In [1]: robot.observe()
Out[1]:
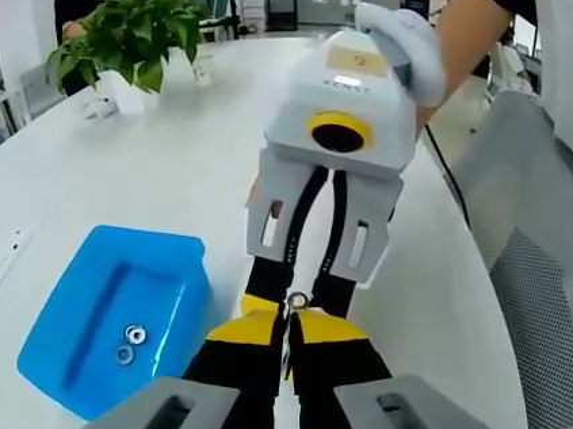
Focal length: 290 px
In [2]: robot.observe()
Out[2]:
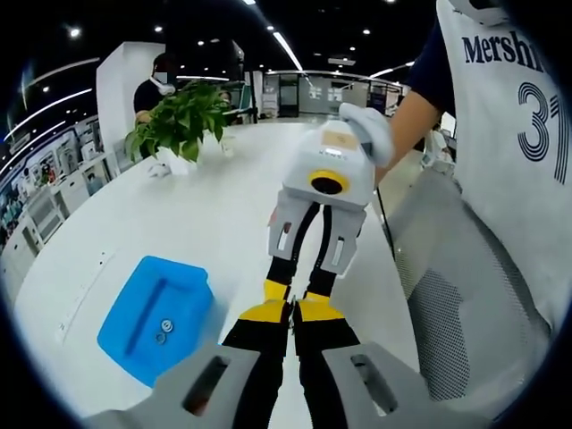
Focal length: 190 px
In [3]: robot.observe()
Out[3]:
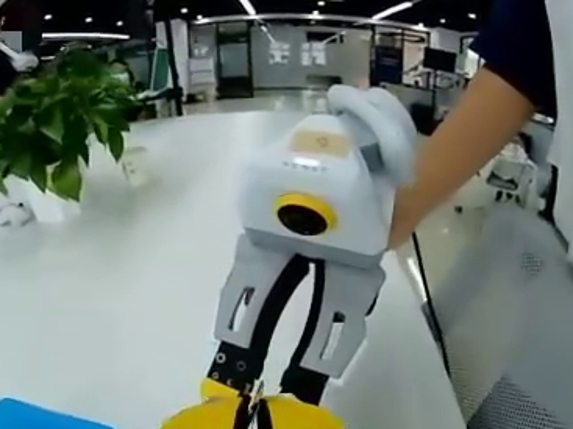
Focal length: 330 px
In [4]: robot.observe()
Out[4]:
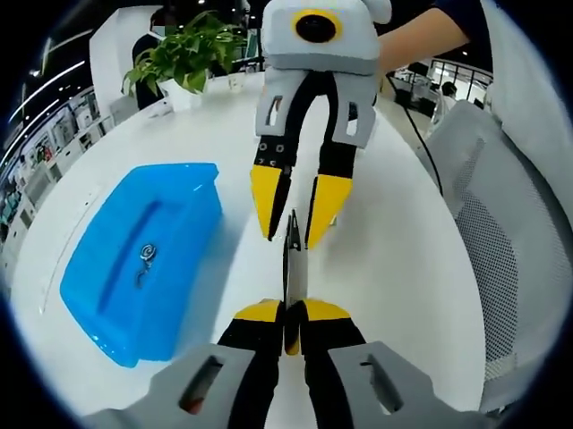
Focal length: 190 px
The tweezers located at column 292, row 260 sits 5.6 inches from the camera.
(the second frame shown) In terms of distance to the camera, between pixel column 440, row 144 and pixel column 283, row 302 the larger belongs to pixel column 440, row 144.
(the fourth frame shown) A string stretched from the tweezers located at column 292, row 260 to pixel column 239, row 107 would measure 18.6 inches.
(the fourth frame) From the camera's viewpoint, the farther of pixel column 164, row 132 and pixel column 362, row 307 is pixel column 164, row 132.
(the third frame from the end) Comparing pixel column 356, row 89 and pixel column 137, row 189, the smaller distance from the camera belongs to pixel column 137, row 189.
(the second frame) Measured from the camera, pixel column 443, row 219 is 9.4 inches away.
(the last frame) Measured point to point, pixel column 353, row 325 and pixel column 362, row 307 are 2.4 inches apart.
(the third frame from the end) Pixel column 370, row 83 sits 183.2 inches from the camera.
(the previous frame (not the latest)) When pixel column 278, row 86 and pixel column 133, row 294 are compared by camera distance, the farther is pixel column 278, row 86.
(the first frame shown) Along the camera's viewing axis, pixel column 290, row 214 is 6.4 inches out.
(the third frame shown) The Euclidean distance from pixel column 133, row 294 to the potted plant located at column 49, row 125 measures 11.8 inches.
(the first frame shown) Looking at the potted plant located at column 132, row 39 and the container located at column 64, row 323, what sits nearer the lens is the container.
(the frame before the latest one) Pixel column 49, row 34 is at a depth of 143.8 inches.
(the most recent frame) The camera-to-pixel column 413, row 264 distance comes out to 5.7 inches.
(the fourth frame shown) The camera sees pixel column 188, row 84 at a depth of 15.0 inches.
